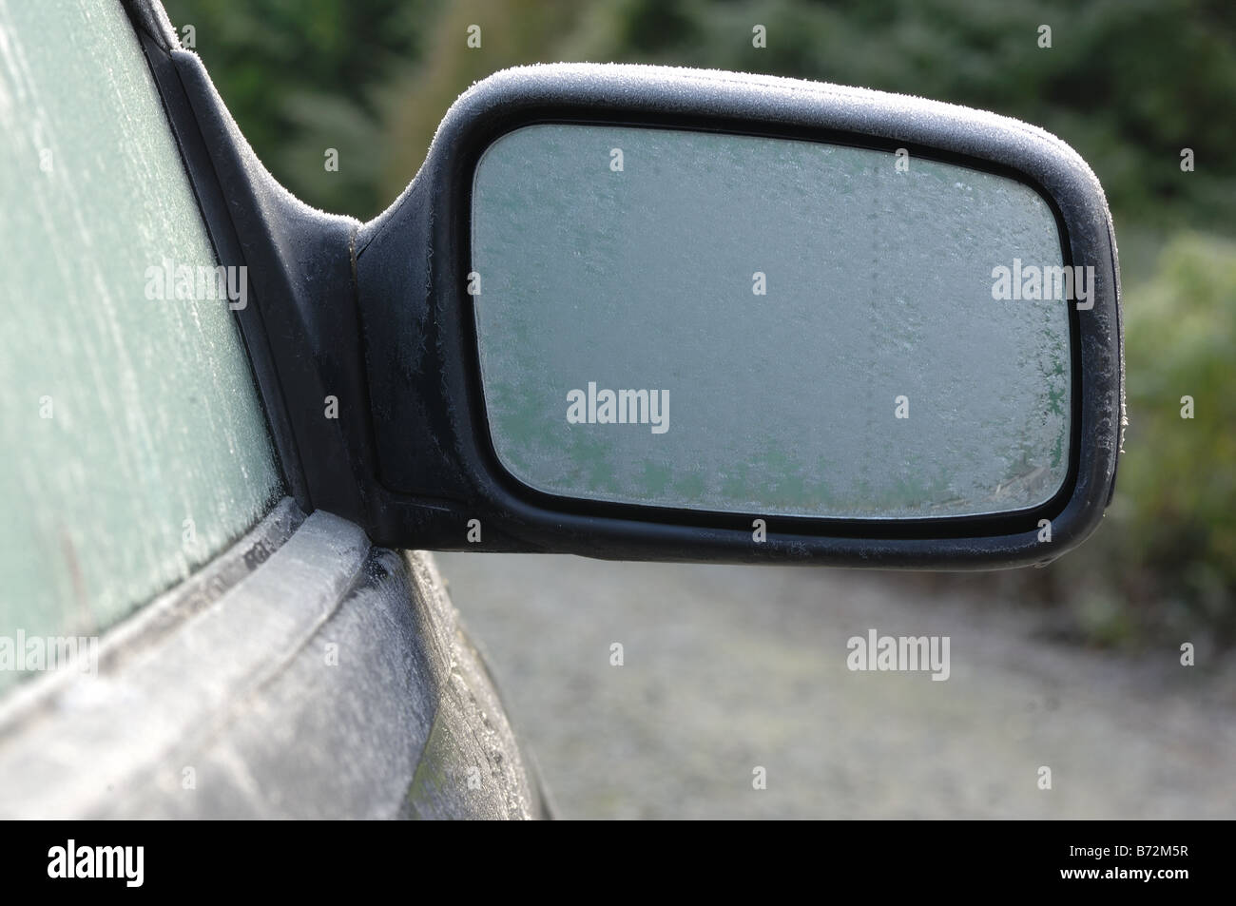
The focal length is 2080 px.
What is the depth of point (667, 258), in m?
0.58
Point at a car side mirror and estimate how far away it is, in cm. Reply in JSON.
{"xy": [692, 324], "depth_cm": 58.5}
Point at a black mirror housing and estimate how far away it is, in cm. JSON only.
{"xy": [428, 329], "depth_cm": 57.2}
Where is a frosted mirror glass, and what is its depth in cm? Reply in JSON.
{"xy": [769, 326], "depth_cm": 58.8}
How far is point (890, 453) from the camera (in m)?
0.60
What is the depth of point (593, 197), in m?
0.58
